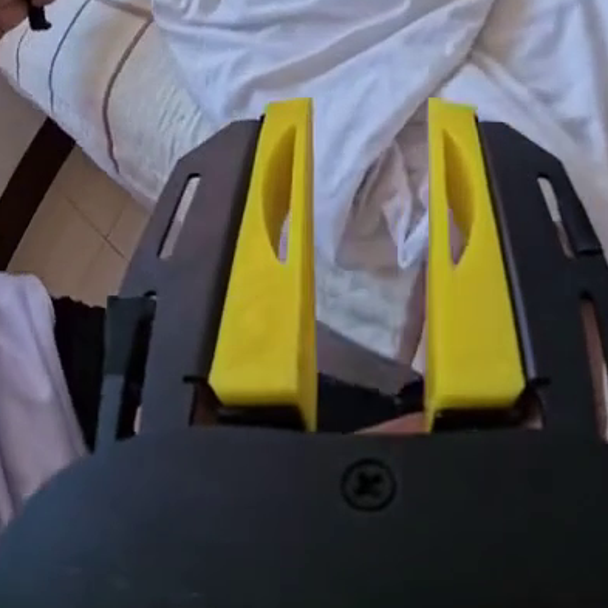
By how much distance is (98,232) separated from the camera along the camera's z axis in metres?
1.306

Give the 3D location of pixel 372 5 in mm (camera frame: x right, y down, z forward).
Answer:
(43, -206, 250)

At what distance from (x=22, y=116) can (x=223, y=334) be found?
1647mm

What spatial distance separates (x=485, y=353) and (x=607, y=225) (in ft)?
0.584

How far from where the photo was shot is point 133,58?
377 millimetres

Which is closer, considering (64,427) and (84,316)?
(64,427)

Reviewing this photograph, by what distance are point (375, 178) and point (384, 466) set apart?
0.692 ft

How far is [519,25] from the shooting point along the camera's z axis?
8.34 inches

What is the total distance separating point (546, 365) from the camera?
0.063m

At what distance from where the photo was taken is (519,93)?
20.9 centimetres

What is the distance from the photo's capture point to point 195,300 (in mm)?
79

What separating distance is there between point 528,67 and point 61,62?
0.563 metres

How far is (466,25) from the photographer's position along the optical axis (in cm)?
21.7

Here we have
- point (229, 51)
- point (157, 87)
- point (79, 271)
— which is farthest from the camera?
point (79, 271)

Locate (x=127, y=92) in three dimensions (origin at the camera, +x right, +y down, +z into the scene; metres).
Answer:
(-0.183, -0.195, 0.379)

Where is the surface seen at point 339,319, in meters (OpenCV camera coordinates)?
(0.023, 0.010, 0.289)

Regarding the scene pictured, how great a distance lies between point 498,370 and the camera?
0.065 m

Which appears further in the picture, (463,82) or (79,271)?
(79,271)

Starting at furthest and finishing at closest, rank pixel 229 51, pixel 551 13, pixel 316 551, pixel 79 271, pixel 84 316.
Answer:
pixel 79 271
pixel 84 316
pixel 229 51
pixel 551 13
pixel 316 551

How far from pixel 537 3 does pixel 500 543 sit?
0.302m

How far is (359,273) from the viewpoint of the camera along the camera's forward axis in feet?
0.866

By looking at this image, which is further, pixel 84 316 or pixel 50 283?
pixel 50 283

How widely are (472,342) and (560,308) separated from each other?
1.7 centimetres
